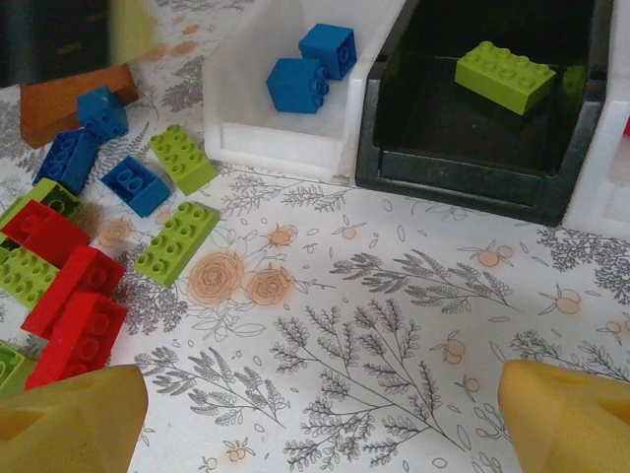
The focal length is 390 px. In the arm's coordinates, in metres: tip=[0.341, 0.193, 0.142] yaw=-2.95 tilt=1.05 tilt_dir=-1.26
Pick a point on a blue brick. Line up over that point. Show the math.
Blue brick: pixel (139, 187)
Where the gripper would land: (372, 442)
Error right in the image ≈ -0.163 m
Error up in the image ≈ 0.179 m
Image right, in the arm's axes = (cos(yaw), sin(yaw)) = (cos(-2.95), sin(-2.95)) = (-0.982, -0.190)
Image up, in the arm's axes = (-sin(yaw), cos(yaw)) = (0.190, -0.982)
Move = error right * image right + error up * image up = -0.163 * (-0.982, -0.190) + 0.179 * (0.190, -0.982) = (0.194, -0.145) m
Goal = tip + move = (0.341, 0.193) + (0.194, -0.145) = (0.535, 0.048) m
Length of the move = sqrt(0.194^2 + (-0.145)^2) = 0.242 m
Lined up before moving (within 0.02 m)? 0.242 >= 0.02, so no
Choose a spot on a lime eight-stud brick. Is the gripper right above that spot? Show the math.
Lime eight-stud brick: pixel (502, 76)
Where the gripper would land: (372, 442)
Error right in the image ≈ 0.120 m
Error up in the image ≈ 0.228 m
Image right, in the arm's axes = (cos(yaw), sin(yaw)) = (cos(-2.95), sin(-2.95)) = (-0.982, -0.190)
Image up, in the arm's axes = (-sin(yaw), cos(yaw)) = (0.190, -0.982)
Move = error right * image right + error up * image up = 0.120 * (-0.982, -0.190) + 0.228 * (0.190, -0.982) = (-0.075, -0.247) m
Goal = tip + move = (0.341, 0.193) + (-0.075, -0.247) = (0.266, -0.054) m
Length of the move = sqrt((-0.075)^2 + (-0.247)^2) = 0.258 m
Lined up (within 0.02 m)? 0.258 >= 0.02, so no
